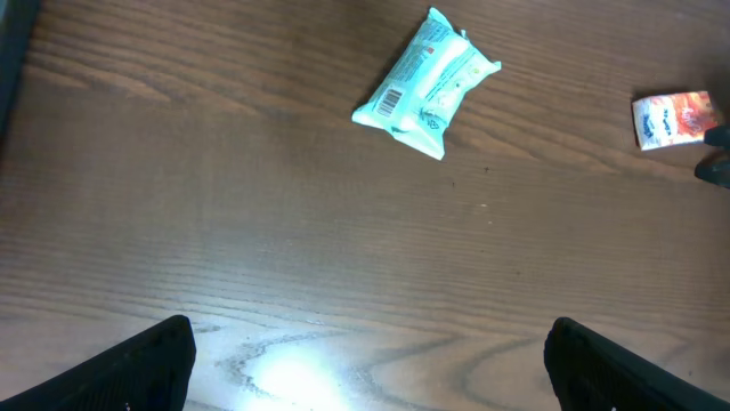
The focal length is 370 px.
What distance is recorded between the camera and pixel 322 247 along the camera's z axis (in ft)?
1.08

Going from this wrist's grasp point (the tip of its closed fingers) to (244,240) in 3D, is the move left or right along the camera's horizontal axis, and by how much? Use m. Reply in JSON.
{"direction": "left", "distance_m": 0.104}

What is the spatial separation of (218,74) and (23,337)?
254 millimetres

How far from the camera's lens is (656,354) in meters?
0.41

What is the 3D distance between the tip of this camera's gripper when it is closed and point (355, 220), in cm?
24.1

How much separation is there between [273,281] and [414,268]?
0.13m

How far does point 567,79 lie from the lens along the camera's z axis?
384mm

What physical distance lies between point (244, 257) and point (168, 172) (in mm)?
93

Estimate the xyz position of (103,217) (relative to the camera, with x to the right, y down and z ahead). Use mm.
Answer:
(-211, 9, 293)

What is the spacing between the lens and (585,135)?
0.39 m

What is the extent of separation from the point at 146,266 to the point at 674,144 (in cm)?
55.0

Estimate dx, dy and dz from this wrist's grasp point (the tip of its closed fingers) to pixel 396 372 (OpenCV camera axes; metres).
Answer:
(0.027, 0.120, 0.247)

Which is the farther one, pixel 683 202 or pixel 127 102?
pixel 683 202

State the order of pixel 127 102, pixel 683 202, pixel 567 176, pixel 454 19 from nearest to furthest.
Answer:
pixel 127 102 < pixel 454 19 < pixel 567 176 < pixel 683 202

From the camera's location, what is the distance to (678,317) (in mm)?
411

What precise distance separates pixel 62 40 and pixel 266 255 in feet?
0.76

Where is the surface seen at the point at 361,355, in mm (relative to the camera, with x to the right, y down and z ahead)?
(-6, 135, 335)

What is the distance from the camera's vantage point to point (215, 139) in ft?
1.02

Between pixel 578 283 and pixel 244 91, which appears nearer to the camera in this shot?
pixel 244 91

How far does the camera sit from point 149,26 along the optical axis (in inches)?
11.84

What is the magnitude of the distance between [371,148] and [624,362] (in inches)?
11.26

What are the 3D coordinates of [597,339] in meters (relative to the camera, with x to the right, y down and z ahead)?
(0.049, 0.028, 0.078)

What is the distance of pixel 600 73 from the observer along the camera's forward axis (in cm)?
39.2

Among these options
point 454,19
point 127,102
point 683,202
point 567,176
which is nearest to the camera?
point 127,102

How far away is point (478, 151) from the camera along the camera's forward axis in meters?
0.36

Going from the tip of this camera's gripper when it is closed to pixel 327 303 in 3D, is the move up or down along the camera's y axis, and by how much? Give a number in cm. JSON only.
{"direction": "down", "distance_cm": 5.2}

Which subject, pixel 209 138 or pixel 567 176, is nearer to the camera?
pixel 209 138
